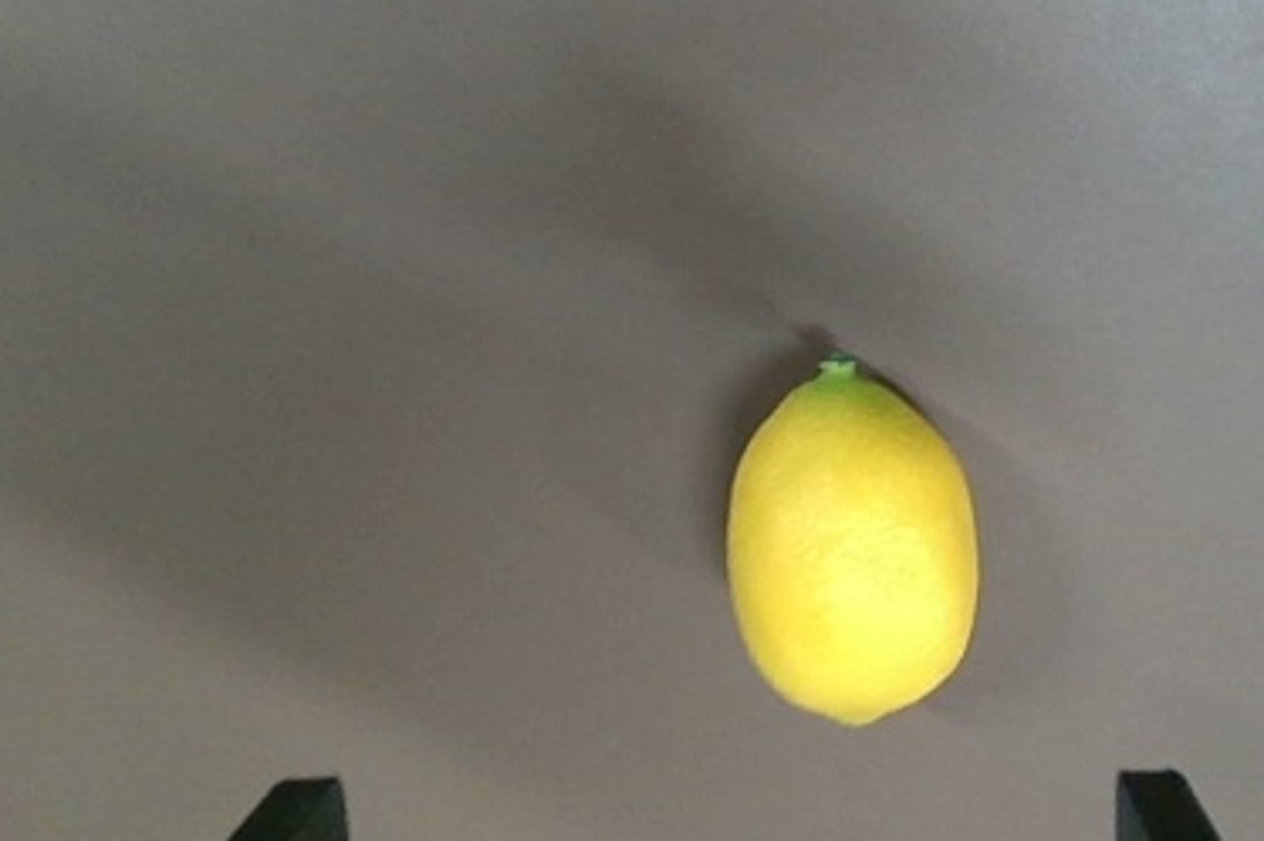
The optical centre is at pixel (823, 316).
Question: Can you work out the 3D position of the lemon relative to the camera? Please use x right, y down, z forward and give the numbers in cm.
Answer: 0.6, 4.9, 29.8

